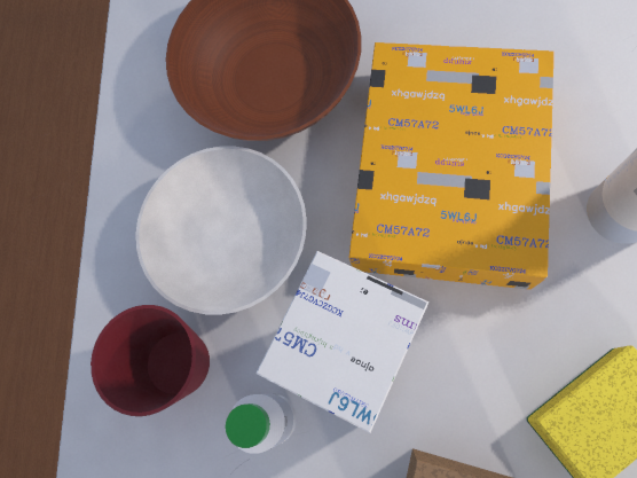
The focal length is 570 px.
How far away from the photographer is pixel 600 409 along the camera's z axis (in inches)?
17.18

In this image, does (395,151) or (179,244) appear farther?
(179,244)

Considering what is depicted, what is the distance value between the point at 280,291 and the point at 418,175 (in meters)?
0.165

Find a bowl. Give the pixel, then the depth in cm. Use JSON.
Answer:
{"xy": [221, 229], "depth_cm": 54.7}

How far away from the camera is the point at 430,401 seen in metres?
0.490

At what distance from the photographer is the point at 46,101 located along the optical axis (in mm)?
1567

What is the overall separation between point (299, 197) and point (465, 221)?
0.144 metres

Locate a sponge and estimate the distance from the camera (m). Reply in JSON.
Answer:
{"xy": [607, 416], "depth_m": 0.435}

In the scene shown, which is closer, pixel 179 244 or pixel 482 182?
pixel 482 182

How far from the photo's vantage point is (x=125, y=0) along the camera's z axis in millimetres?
633

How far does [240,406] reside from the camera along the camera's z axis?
415mm

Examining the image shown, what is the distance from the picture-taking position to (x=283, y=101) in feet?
1.883

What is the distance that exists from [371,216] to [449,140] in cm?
9.4

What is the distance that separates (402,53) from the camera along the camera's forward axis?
0.511 meters

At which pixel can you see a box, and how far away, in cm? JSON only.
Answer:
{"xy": [456, 165], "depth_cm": 47.9}

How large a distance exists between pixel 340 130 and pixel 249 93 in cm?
10.3

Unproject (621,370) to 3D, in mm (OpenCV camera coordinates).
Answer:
(234, 102, 442)

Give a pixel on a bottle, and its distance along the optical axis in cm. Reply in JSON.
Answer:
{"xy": [260, 422], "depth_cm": 41.0}

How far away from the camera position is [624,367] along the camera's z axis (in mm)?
442

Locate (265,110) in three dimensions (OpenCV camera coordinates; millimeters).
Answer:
(-54, -129, 574)

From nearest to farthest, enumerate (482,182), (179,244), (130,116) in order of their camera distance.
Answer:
(482,182), (179,244), (130,116)
